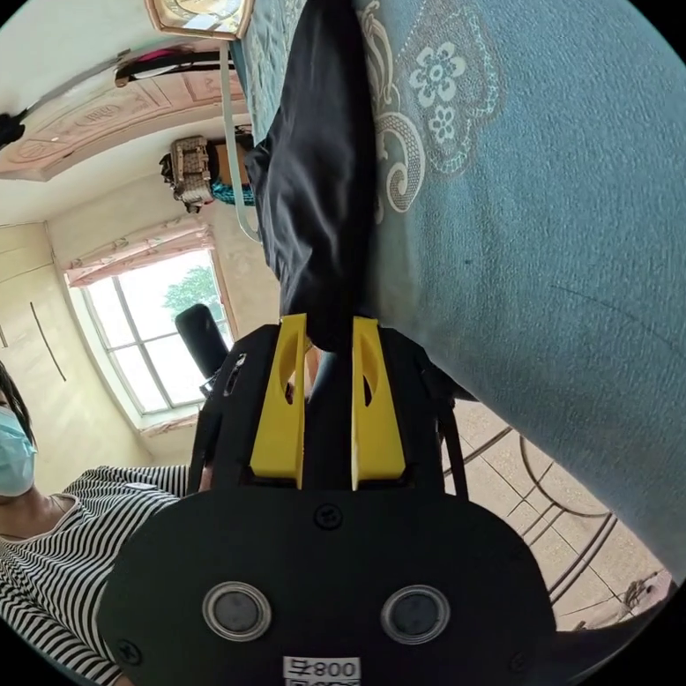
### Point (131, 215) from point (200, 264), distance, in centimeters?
98.6 centimeters

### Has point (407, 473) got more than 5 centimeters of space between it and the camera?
Yes

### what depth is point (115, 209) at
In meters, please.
1.657 meters

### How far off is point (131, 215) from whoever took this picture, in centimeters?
177.2 centimeters

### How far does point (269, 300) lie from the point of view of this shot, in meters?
2.859 meters

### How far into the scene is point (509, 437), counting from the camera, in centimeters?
67.1 centimeters

